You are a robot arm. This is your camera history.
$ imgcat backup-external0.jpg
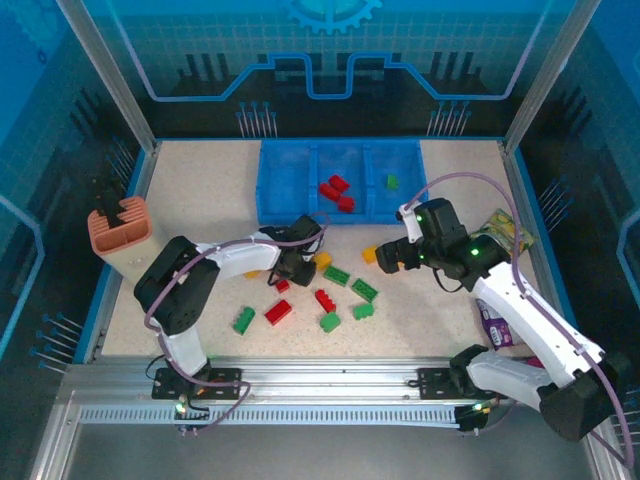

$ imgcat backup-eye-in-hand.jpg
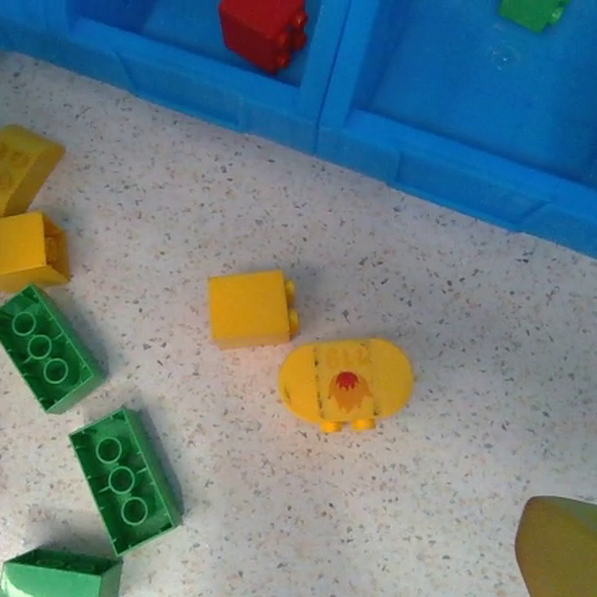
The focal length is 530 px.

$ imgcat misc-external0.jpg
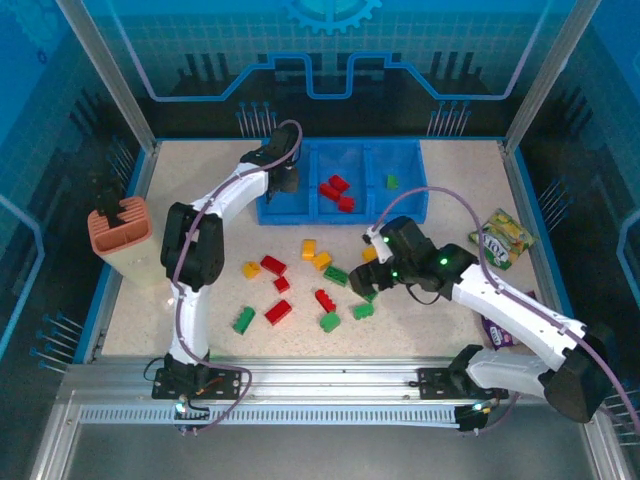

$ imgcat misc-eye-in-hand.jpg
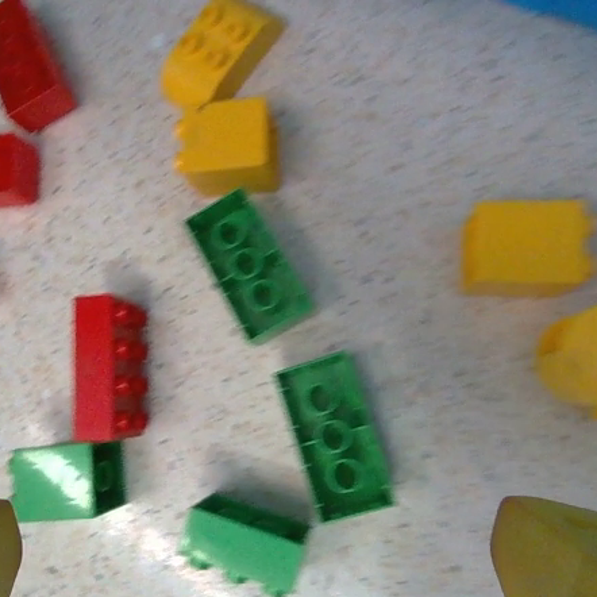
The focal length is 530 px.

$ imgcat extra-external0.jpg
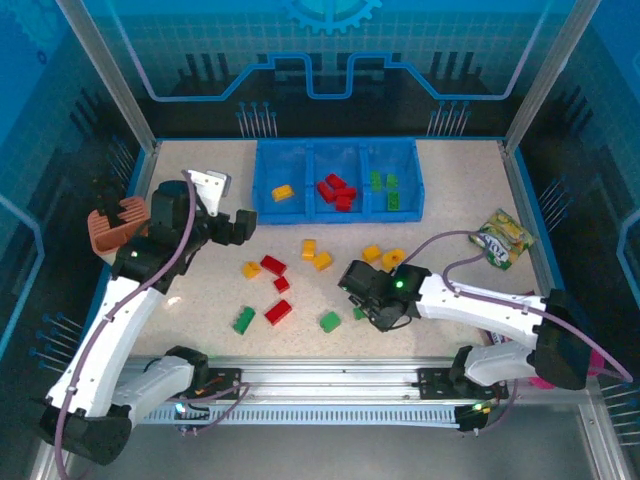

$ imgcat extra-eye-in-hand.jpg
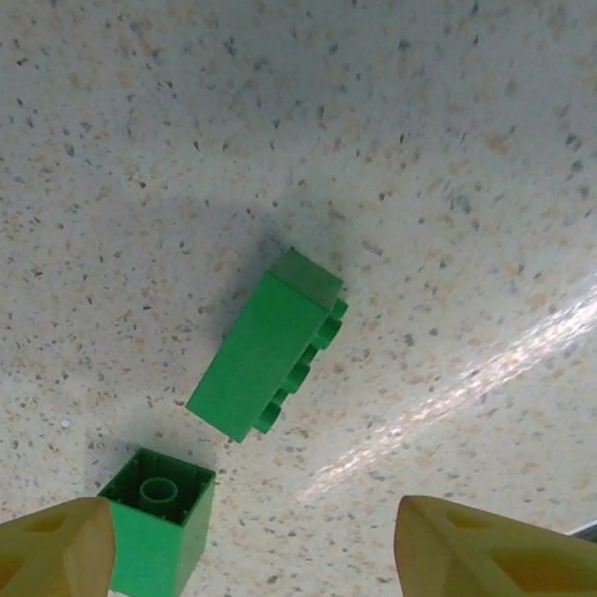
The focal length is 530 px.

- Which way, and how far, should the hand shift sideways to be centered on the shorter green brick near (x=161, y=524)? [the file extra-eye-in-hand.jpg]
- Left by 0.029 m.
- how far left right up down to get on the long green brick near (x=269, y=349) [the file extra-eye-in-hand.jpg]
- Right by 0.004 m, up by 0.007 m.
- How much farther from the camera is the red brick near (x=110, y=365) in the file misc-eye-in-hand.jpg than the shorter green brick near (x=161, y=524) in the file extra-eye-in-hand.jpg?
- 0.058 m.
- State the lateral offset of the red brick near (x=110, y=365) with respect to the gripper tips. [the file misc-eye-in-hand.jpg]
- Left by 0.060 m.
